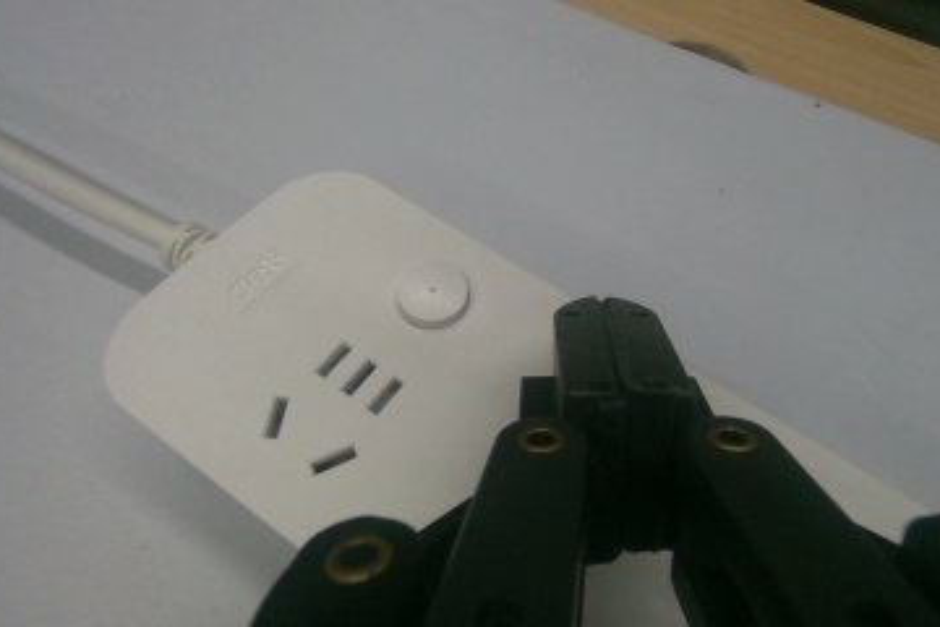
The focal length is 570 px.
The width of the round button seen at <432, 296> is 0.6 in.
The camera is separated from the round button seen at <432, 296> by 4.5 in.
